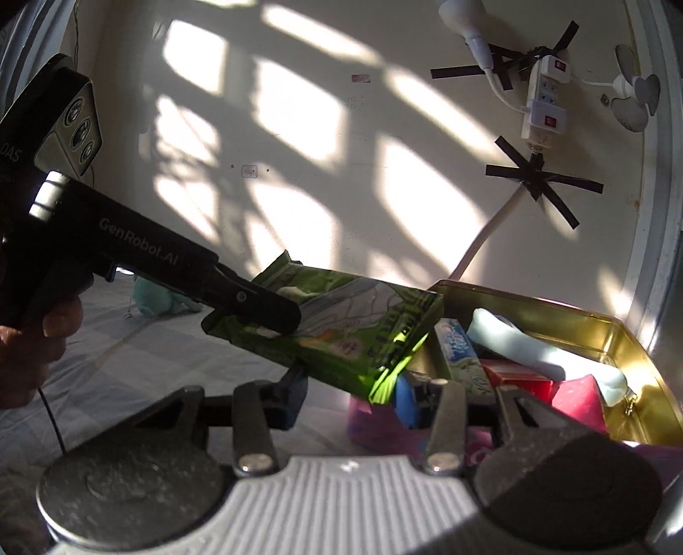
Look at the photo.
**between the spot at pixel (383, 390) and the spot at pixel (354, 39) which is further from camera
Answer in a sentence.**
My answer is the spot at pixel (354, 39).

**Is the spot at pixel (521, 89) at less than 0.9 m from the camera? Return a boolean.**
True

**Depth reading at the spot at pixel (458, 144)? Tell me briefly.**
About 0.452 m.

